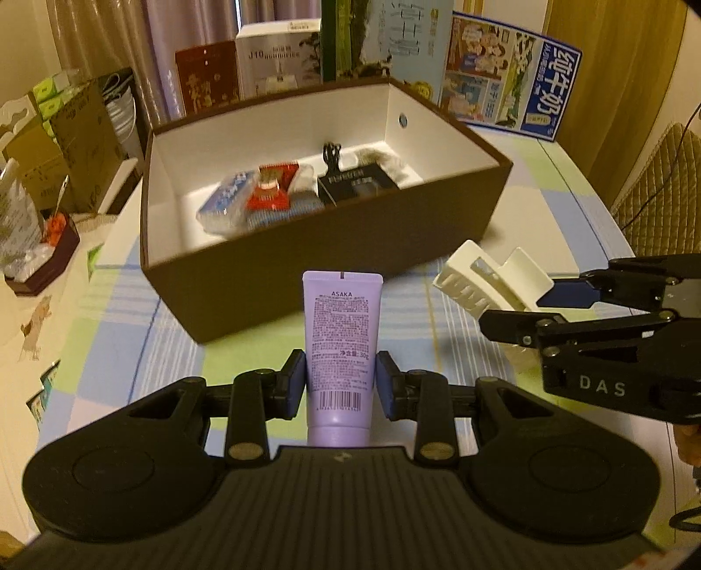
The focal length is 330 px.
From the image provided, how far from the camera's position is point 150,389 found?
25.5 centimetres

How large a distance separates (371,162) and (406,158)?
0.099 metres

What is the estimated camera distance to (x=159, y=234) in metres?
0.265

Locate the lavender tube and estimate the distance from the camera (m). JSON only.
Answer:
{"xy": [342, 351], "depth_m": 0.147}

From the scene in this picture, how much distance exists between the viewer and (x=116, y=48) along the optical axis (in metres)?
0.982

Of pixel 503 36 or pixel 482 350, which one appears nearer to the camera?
pixel 482 350

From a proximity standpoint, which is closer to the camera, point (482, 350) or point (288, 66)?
point (482, 350)

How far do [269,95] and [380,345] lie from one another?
0.325m

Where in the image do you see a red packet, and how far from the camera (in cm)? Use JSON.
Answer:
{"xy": [272, 187], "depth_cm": 35.1}

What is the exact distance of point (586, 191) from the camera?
0.451 meters

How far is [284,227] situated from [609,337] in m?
0.201

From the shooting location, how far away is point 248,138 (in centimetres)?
39.5

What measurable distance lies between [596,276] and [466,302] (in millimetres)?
86

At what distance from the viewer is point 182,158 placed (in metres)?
0.370

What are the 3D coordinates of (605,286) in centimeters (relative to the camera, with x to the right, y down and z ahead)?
(15.8, 0.5, 14.9)

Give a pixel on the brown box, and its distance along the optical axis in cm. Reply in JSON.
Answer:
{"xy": [333, 246], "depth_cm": 25.7}

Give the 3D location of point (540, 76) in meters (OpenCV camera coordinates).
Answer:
(0.370, -0.377, 0.438)

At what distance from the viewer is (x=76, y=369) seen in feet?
0.841

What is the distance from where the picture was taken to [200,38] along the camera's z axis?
104.6 centimetres

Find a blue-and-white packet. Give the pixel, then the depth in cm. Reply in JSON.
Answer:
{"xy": [226, 204], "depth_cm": 34.1}

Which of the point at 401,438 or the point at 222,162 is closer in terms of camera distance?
the point at 401,438

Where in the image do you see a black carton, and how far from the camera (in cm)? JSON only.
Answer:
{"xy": [357, 184], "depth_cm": 35.7}
